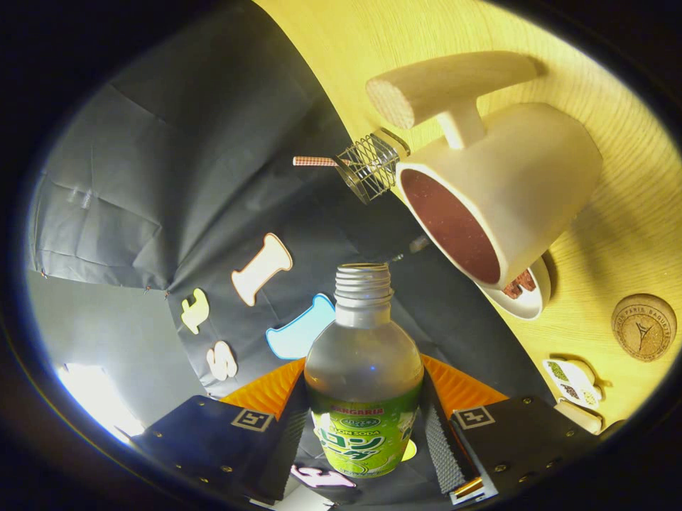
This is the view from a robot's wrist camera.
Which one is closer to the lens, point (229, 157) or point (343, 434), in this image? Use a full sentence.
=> Between point (343, 434) and point (229, 157), the nearer to the camera turns out to be point (343, 434).
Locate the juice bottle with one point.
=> (363, 397)
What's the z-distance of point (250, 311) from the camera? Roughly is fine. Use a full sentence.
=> The photo places point (250, 311) at a depth of 0.74 metres.
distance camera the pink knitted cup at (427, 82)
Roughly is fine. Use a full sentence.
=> There isn't a pink knitted cup in this view.
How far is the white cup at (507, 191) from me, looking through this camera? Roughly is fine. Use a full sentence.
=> The photo places the white cup at (507, 191) at a depth of 0.05 metres.
